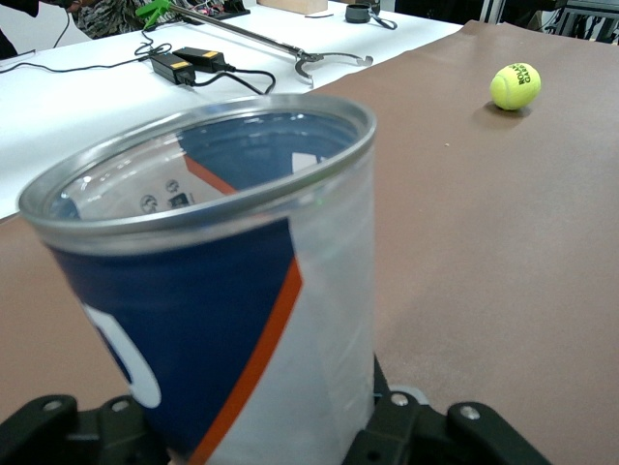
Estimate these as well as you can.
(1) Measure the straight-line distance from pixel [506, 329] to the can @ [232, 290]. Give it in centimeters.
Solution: Estimated: 28.5 centimeters.
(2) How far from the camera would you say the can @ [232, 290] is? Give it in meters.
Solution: Its depth is about 0.074 meters.
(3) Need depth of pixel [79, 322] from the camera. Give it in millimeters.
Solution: It's roughly 306 millimeters from the lens.
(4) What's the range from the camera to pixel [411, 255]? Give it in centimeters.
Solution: It's roughly 35.8 centimeters from the lens.
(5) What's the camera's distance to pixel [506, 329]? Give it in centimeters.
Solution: The depth is 29.4 centimeters.
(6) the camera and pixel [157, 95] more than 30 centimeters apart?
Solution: Yes
